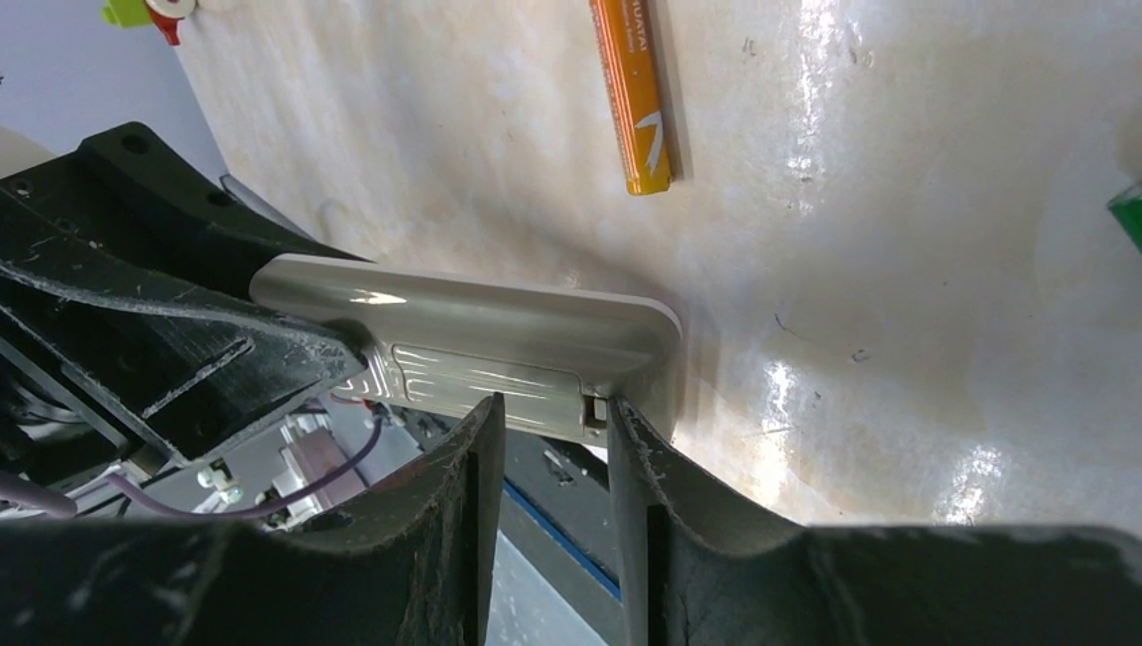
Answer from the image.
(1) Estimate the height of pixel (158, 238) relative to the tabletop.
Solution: 4 inches
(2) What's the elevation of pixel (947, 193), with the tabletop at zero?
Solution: 0 inches
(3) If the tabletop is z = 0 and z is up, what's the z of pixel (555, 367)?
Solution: 1 inch
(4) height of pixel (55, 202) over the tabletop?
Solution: 4 inches
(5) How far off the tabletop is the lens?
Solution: 4 inches
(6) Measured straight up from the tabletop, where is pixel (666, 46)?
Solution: 0 inches
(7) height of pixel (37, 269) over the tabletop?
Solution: 5 inches
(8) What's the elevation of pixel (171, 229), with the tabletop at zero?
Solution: 3 inches
